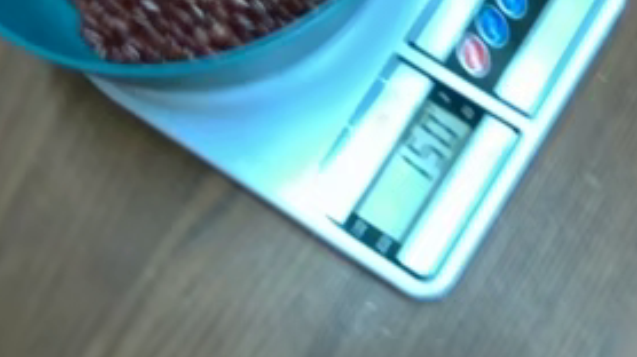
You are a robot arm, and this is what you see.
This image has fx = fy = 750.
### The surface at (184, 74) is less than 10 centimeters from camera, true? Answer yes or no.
no

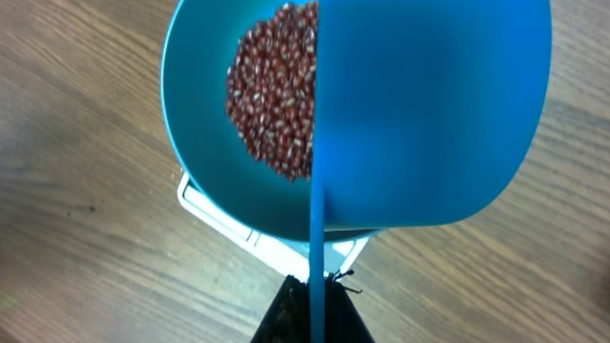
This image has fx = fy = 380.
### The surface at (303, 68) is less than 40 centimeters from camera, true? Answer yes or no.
yes

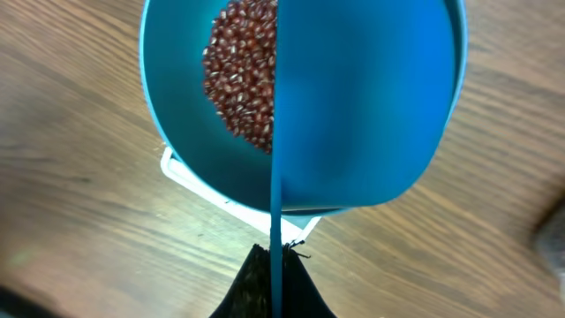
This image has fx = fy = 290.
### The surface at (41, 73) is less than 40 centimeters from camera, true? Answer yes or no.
yes

